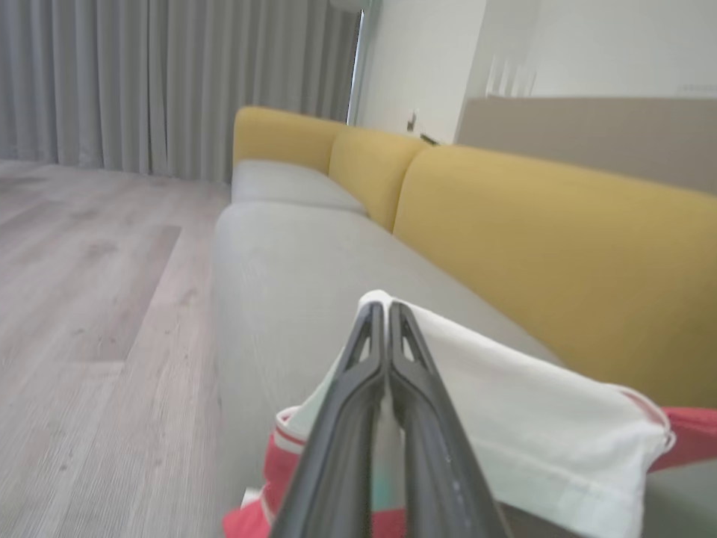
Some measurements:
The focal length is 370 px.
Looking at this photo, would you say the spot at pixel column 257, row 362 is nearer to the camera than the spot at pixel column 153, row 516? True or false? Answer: true
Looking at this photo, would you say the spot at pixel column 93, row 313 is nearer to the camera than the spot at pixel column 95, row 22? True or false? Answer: true
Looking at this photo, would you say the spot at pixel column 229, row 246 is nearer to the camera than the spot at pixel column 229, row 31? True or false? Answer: true
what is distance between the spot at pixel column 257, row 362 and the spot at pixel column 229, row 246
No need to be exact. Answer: Around 52cm, point to point.
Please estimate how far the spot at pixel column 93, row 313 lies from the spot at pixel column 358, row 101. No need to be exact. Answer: It comes to 256cm.
